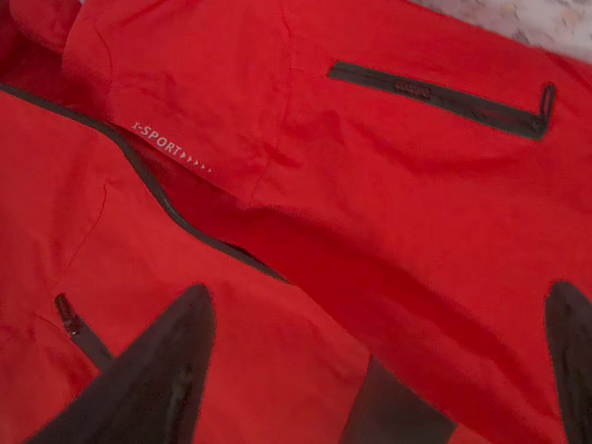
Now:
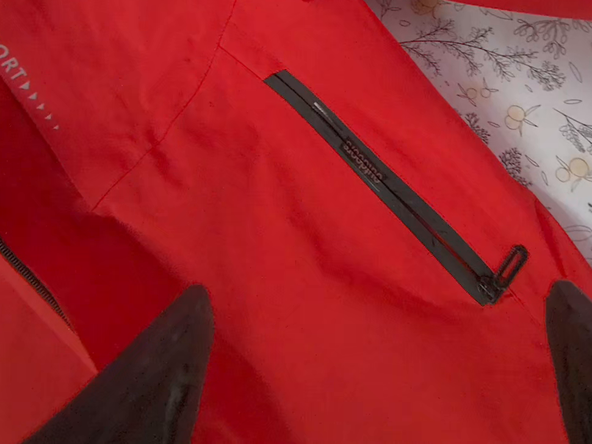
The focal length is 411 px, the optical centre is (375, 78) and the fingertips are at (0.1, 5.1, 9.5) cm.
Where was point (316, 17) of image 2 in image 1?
[346, 15]
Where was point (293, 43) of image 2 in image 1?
[337, 40]
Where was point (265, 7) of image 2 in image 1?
[311, 27]
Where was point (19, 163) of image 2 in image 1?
[196, 196]
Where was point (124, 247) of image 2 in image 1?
[277, 218]
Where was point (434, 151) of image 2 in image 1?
[460, 57]
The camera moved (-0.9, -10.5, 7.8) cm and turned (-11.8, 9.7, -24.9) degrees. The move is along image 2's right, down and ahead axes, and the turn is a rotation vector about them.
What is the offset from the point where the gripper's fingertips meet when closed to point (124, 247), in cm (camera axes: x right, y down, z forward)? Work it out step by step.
Same point in image 1: (277, 218)
Lens distortion: small
Corrected for the turn = (277, 218) rotated by (11.8, -9.7, 24.9) degrees = (172, 67)
Parallax in y = 67 − 247 = -180 px
Pixels from centre = 67 − 78 = -11 px
Depth = (focal length × move down − pixels from centre × move ahead) ÷ parallax = (411 × (-10.5) − (-11) × 7.8) ÷ (-180) = (-4315.5 − (-85.8)) ÷ (-180) = -4229.7 ÷ (-180) = 23.5 cm
Right of the camera ≈ -14.4 cm
Down from the camera ≈ 9.0 cm
Offset = (right, down, depth) − fingertips = (-14.4, 9.0, 23.5) − (0.1, 5.1, 9.5) = (-14.5, 3.9, 14.0) cm
Would closing now pinch that exact spot? no
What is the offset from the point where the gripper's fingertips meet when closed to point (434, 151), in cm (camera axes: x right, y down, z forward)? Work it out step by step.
Same point in image 1: (460, 57)
Lens distortion: small
Corrected for the turn = (460, 57) rotated by (11.8, -9.7, 24.9) degrees = (411, -3)
Parallax in y = -3 − 151 = -154 px
Pixels from centre = -3 − 78 = -81 px
Depth = (focal length × move down − pixels from centre × move ahead) ÷ parallax = (411 × (-10.5) − (-81) × 7.8) ÷ (-154) = (-4315.5 − (-631.8)) ÷ (-154) = -3683.7 ÷ (-154) = 23.9 cm
Right of the camera ≈ 3.4 cm
Down from the camera ≈ 3.9 cm
Offset = (right, down, depth) − fingertips = (3.4, 3.9, 23.9) − (0.1, 5.1, 9.5) = (3.3, -1.2, 14.4) cm
Would closing now pinch that exact spot? no
